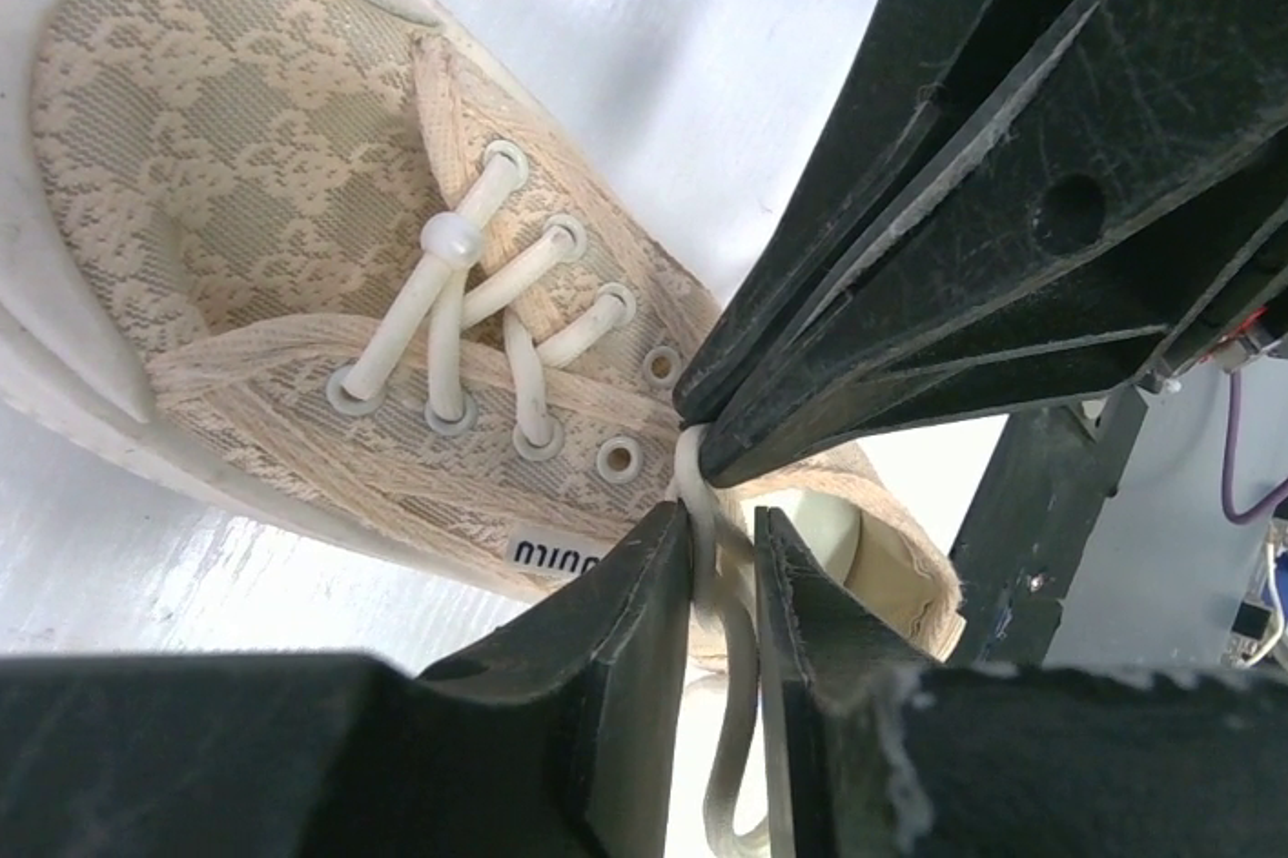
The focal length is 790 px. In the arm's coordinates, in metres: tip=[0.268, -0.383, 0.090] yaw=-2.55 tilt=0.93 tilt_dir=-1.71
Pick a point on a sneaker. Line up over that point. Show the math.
Sneaker: at (378, 325)
Going straight down, the gripper lands at: (532, 435)
Gap right in the picture ≈ -0.050 m
Gap up in the picture ≈ 0.038 m
Picture right, in the arm's axes = (cos(yaw), sin(yaw)) = (cos(-2.55), sin(-2.55)) = (-0.830, -0.558)
Picture up, in the arm's axes = (-sin(yaw), cos(yaw)) = (0.558, -0.830)
Move = gap right × picture right + gap up × picture up = -0.050 × (-0.830, -0.558) + 0.038 × (0.558, -0.830) = (0.063, -0.004) m
New position = tip + move = (0.268, -0.383) + (0.063, -0.004) = (0.331, -0.387) m
Distance to move = √(0.063² + (-0.004)²) = 0.063 m
Lined up already (within 0.02 m)? 0.063 ≥ 0.02, so no
